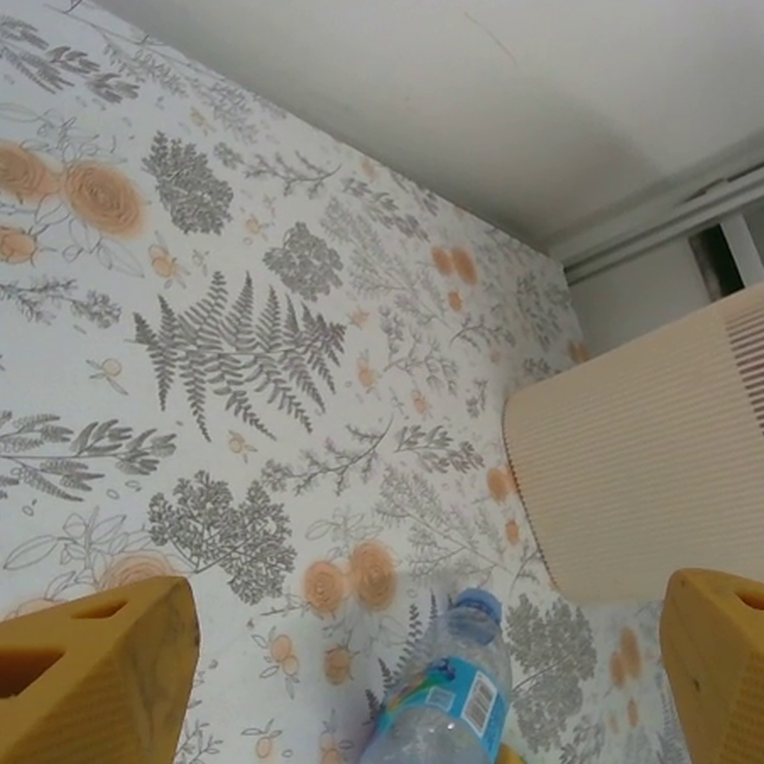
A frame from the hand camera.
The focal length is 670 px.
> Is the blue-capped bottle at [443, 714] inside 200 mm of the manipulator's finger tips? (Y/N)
N
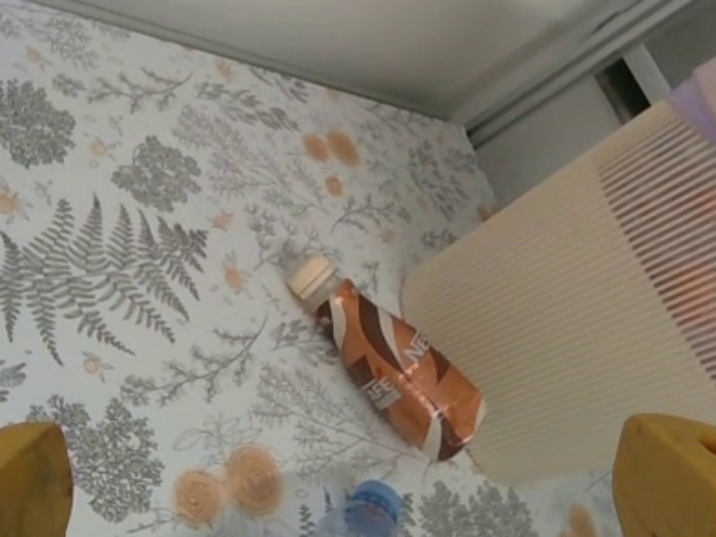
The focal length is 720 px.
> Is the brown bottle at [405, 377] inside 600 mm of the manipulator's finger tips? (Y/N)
Y
